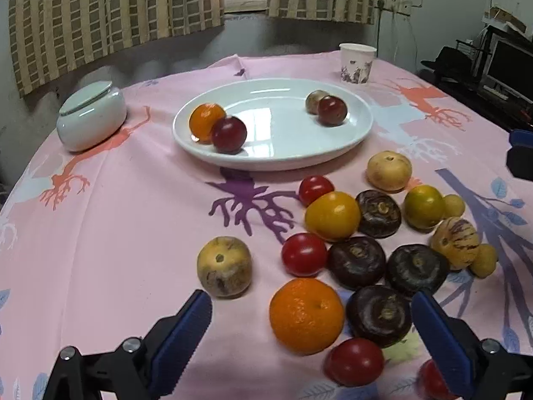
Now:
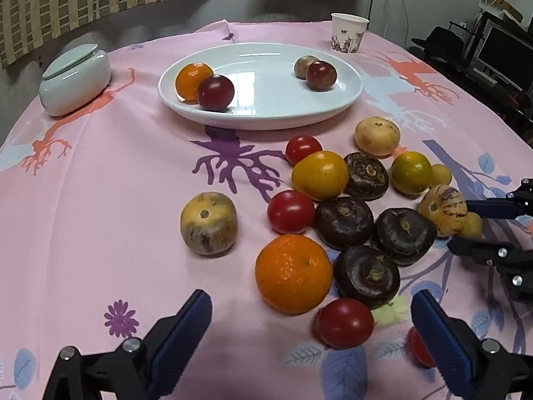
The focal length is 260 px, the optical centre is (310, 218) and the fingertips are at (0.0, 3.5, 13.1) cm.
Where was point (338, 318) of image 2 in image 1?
[350, 357]
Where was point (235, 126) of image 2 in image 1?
[249, 168]
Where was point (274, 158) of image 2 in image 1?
[288, 199]
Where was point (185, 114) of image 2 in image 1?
[200, 156]
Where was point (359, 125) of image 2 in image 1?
[370, 161]
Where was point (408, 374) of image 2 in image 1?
out of view
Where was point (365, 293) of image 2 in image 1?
[376, 332]
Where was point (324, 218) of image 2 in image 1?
[337, 260]
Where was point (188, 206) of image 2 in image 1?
[204, 250]
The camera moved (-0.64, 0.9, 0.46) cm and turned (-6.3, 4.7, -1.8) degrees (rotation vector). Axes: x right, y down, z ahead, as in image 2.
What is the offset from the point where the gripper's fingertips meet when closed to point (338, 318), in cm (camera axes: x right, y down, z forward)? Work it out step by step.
In image 1: (350, 357)
Lens distortion: too large to triangulate
Depth by eye ≈ 12.8 cm
Right of the camera ≈ 1.5 cm
Down from the camera ≈ 5.2 cm
Offset = (right, down, depth) - fingertips = (1.5, 5.2, 12.8) - (0.0, 3.5, 13.1) = (1.5, 1.7, -0.3) cm
Would the fingertips close on that exact spot? maybe
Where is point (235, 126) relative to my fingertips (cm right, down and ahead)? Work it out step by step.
In image 1: (249, 168)
Lens distortion: small
Corrected for the turn = (249, 168) rotated by (6.3, -4.7, 1.8) degrees = (226, 134)
Shift in x = 226 - 235 = -9 px, too small to triangulate
Depth by eye ≈ 21.9 cm
Right of the camera ≈ -6.8 cm
Down from the camera ≈ -8.4 cm
Offset = (right, down, depth) - fingertips = (-6.8, -8.4, 21.9) - (0.0, 3.5, 13.1) = (-6.8, -11.9, 8.8) cm
Would the fingertips close on that exact spot? no
